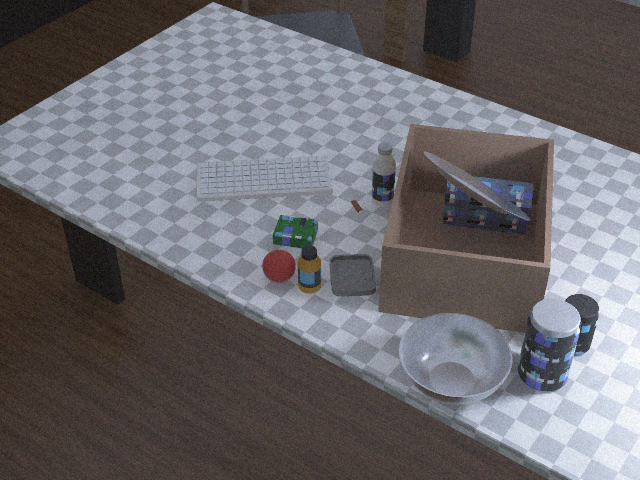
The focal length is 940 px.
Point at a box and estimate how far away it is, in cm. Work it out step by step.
Position in the image: (295, 231)
Endpoints: (275, 229), (315, 234)
Size in pixels = sqrt((315 - 275)^2 + (234 - 229)^2) = 40 px
Real size ≈ 8.4 cm
Depth = focal length * real size / size in pixels = 940 * 8.4 / 40 = 197.4 cm
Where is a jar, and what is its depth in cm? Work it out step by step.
Position in the image: (549, 344)
Endpoints: (537, 389), (560, 300)
Size in pixels = sqrt((560 - 537)^2 + (389 - 300)^2) = 92 px
Real size ≈ 16.7 cm
Depth = focal length * real size / size in pixels = 940 * 16.7 / 92 = 170.6 cm
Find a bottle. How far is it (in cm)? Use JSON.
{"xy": [309, 270], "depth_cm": 182.0}
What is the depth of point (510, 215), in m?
1.941
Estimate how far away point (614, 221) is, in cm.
202.5
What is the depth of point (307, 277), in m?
1.833
